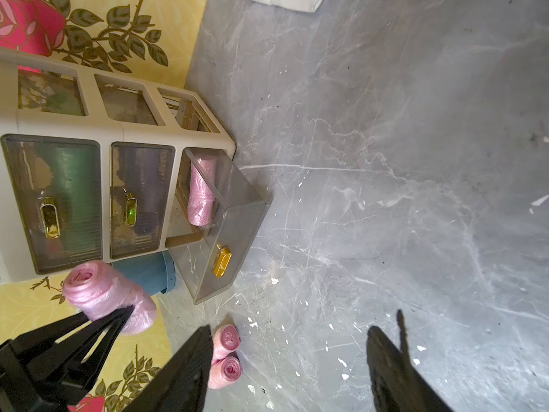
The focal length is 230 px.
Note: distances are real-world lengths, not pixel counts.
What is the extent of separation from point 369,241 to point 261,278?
18.1 centimetres

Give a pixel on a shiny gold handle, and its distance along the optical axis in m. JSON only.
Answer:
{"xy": [222, 263], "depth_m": 0.315}

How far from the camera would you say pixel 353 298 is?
0.23 metres

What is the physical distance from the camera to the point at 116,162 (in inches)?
10.65

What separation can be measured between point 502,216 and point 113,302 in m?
0.32

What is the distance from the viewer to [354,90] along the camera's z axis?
20.8cm

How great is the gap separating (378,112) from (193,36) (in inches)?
16.24

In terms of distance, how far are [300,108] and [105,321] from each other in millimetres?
281

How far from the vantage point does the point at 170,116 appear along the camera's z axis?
31.6 cm

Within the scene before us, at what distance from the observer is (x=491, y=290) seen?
0.490ft

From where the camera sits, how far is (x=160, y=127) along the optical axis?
0.944ft

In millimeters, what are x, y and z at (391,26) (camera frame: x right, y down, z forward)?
(93, -133, 180)

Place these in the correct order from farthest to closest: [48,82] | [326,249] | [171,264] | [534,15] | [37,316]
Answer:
[37,316] > [171,264] > [48,82] > [326,249] > [534,15]

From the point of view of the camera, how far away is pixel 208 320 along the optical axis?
49.3 centimetres

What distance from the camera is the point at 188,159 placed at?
13.37 inches

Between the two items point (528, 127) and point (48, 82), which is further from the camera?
point (48, 82)

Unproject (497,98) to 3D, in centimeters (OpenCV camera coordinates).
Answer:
(13.9, -6.3, 14.0)
